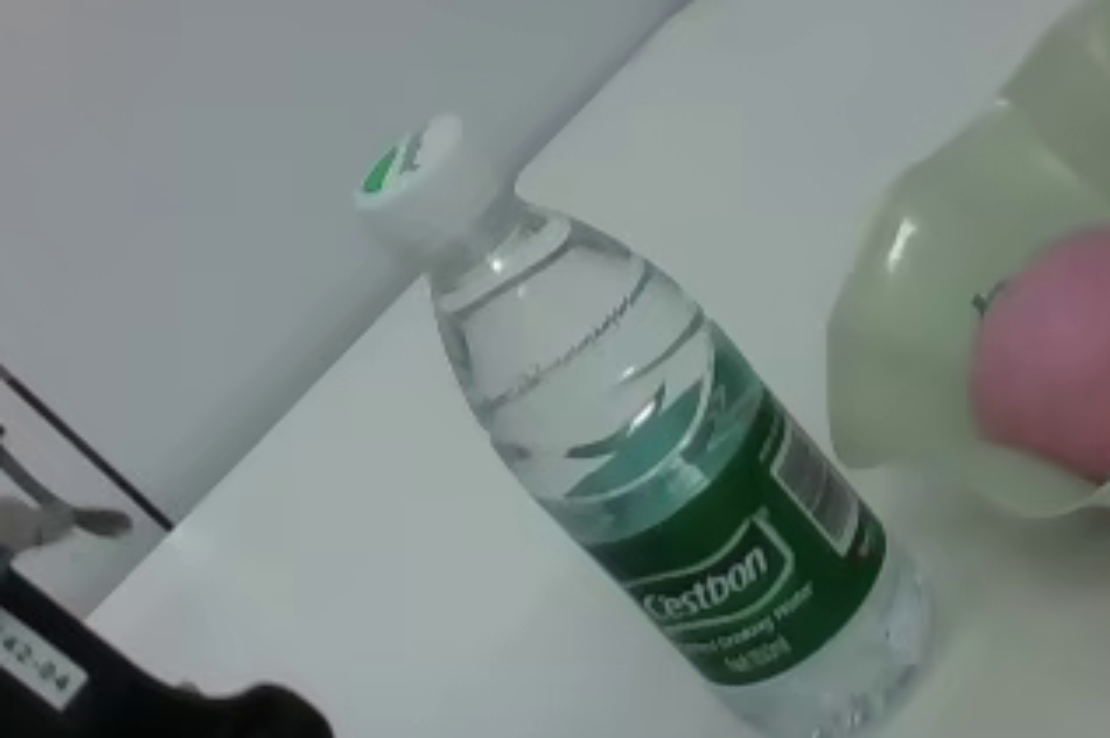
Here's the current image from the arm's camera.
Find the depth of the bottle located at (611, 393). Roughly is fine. 474 mm
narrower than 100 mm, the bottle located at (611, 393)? Yes
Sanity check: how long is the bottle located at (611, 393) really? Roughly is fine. 181 mm
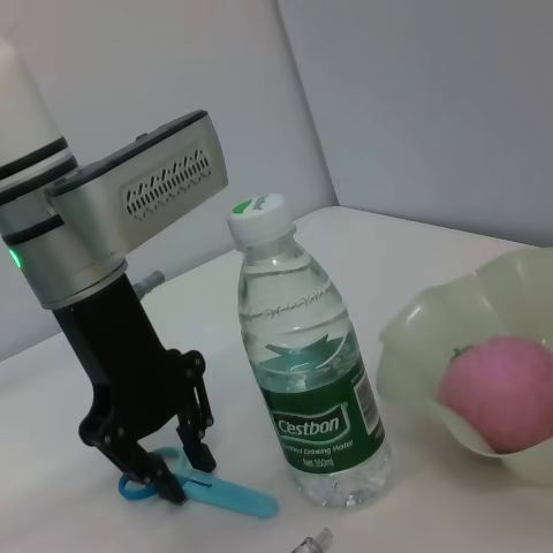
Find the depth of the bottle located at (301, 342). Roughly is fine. 358 mm
